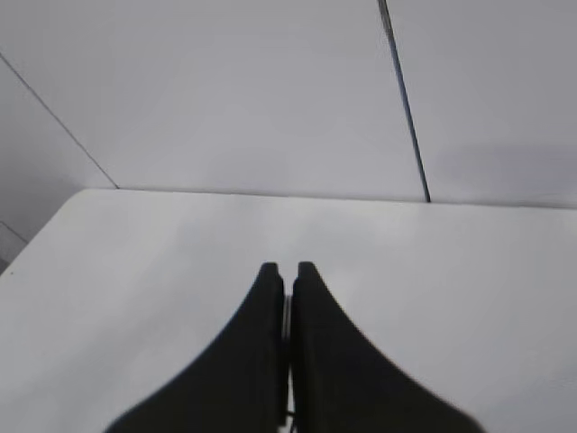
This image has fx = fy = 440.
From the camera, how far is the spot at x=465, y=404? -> Approximately 0.264 m
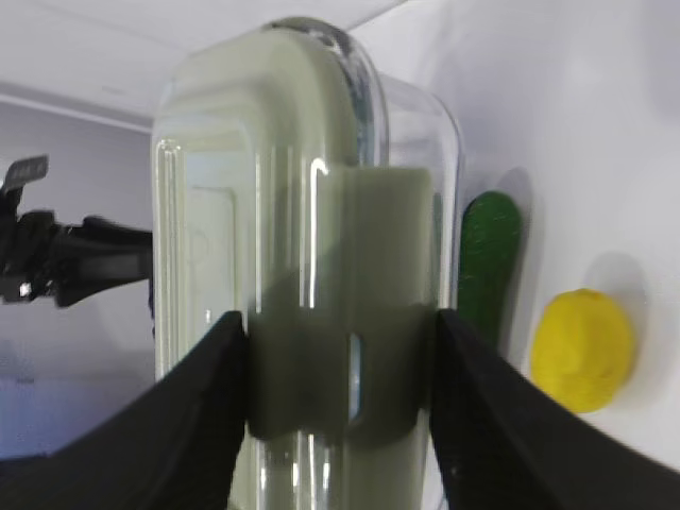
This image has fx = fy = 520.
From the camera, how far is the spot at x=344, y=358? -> Approximately 0.098 m
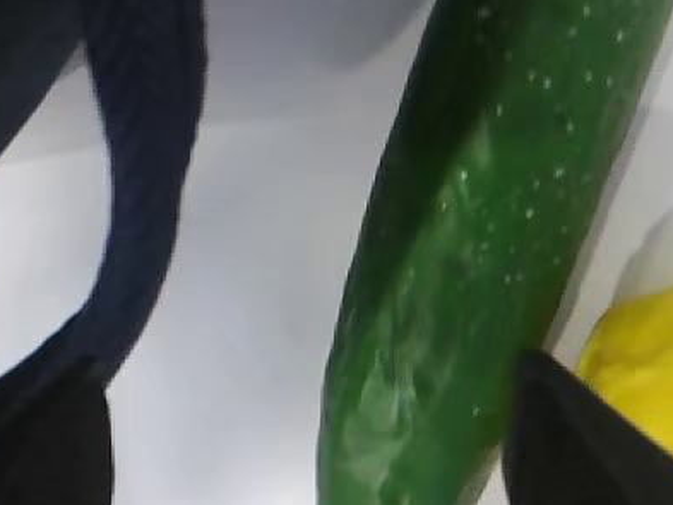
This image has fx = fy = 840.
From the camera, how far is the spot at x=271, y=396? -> Approximately 0.236 m
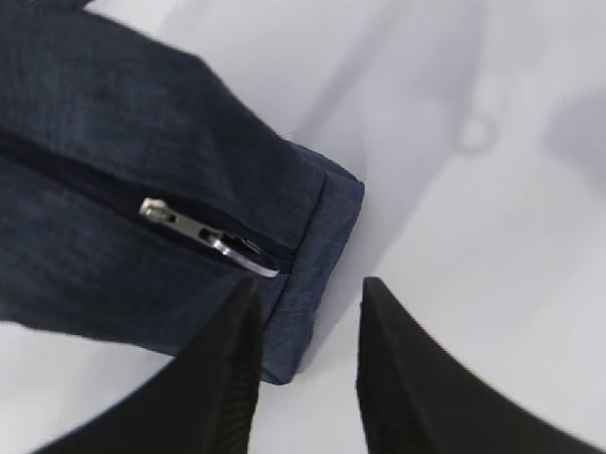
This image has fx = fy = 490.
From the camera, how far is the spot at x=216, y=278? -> Approximately 0.169 m
